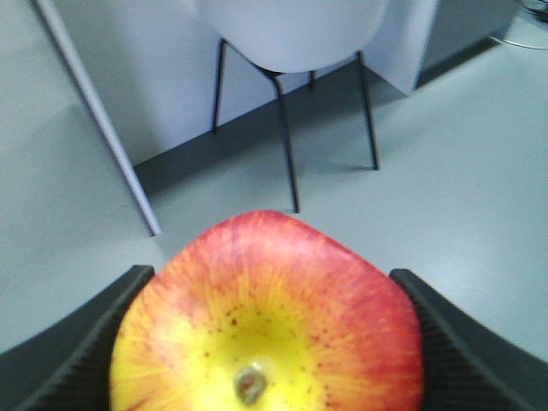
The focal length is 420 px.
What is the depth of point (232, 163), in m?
1.567
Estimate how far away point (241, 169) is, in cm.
155.1
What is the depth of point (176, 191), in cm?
149.6
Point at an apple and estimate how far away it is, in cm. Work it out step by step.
Location: (266, 318)
Endpoints: (128, 310), (413, 310)
Apparent span = 413 - 128 = 285 px
Actual span: about 6.4 cm
Depth = focal length * actual span / apparent span = 420 * 6.4 / 285 = 9.4 cm
